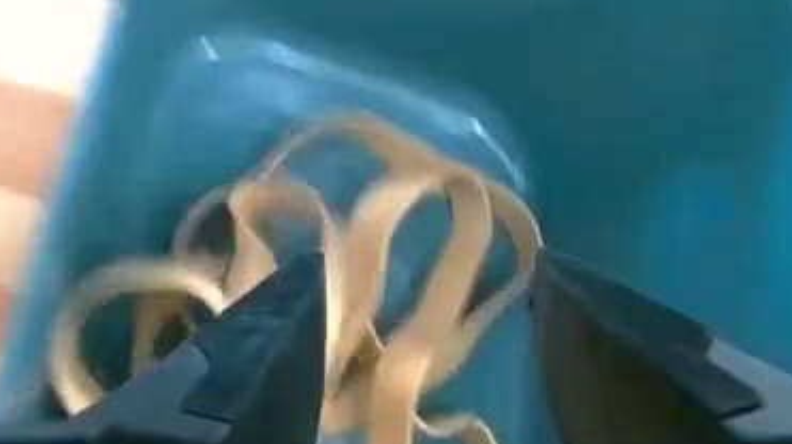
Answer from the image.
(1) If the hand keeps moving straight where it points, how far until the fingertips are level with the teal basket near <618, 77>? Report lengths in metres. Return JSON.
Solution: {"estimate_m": 0.135}
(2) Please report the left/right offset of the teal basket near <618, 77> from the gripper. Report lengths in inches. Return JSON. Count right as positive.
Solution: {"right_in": 2.9}
